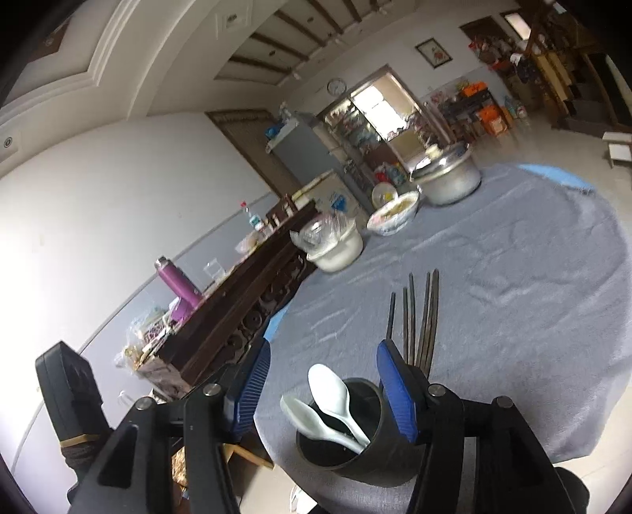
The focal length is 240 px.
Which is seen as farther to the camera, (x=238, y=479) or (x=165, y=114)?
(x=165, y=114)

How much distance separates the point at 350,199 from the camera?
270.2 cm

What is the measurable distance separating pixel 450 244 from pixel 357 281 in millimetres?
238

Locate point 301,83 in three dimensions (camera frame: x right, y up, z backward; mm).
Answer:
(-358, 3714, -3518)

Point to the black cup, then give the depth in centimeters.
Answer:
(388, 449), 13.1 centimeters

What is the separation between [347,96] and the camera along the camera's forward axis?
369.9 centimetres

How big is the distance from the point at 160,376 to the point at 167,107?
274.8 centimetres

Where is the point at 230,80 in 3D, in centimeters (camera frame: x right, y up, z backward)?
(-116.6, 256.0, -219.1)

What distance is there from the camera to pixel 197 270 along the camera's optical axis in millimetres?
1670

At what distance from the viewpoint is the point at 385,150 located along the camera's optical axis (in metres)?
4.172

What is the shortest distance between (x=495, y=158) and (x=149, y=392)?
12.234ft

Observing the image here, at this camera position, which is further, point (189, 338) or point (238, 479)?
point (238, 479)

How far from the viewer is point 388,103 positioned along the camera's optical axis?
12.089 feet

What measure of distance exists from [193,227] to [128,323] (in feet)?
3.133

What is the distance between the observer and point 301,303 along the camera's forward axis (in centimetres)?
70.7

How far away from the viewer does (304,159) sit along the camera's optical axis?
299.0 cm

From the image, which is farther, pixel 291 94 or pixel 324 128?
pixel 291 94

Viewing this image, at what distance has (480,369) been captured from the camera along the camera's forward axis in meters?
0.200
